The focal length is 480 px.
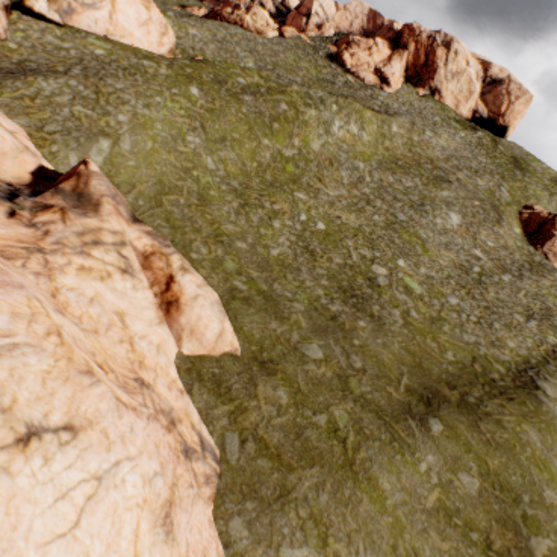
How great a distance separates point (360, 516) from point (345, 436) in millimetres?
3166

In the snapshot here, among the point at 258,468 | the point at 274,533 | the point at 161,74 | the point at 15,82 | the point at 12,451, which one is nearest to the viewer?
the point at 12,451

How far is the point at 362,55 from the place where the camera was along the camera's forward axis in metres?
75.0

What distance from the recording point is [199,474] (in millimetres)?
15394

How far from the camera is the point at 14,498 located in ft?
28.0

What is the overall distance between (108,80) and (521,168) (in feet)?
209

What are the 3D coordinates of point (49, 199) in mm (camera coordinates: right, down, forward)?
(-9405, -3405, 20493)

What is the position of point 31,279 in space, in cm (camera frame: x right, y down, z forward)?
(-734, -8, 1510)

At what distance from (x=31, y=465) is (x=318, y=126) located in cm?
4197

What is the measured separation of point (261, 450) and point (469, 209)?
43.1 meters

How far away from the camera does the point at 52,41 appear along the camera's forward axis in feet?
111

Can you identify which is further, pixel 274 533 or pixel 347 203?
pixel 347 203

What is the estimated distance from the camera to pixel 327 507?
16758mm

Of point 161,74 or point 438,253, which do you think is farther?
point 438,253

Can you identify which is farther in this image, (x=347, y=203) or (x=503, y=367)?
(x=347, y=203)

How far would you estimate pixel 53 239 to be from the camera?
17.5 meters

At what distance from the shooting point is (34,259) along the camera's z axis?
16.0 m

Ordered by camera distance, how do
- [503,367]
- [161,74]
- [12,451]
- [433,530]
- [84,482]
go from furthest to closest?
[161,74] > [503,367] > [433,530] > [84,482] > [12,451]

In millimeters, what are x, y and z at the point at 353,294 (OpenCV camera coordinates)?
(4895, 871, 30992)

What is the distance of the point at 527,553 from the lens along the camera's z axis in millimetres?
19106

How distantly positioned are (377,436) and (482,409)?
317 inches

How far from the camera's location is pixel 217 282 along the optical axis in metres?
26.0

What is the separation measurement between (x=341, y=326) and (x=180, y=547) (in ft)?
54.4
